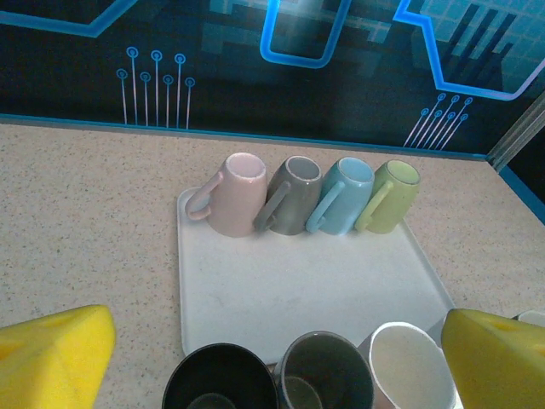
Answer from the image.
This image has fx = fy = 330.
How far forward along the gripper's pointing direction does the pale mug seen at x=396, y=187 sit relative to the gripper's fingertips?
(A) 0.383m (B) 0.218m (C) 0.672m
(A)

Please identify which of the blue mug seen at x=347, y=187 and the black mug seen at x=220, y=377 is closest to the gripper fingertips.
(A) the black mug (B) the blue mug
(A)

Give the horizontal offset in the image from the fingertips to the pale mug seen at x=396, y=187.
(A) right 0.175m (B) left 0.175m
(A)

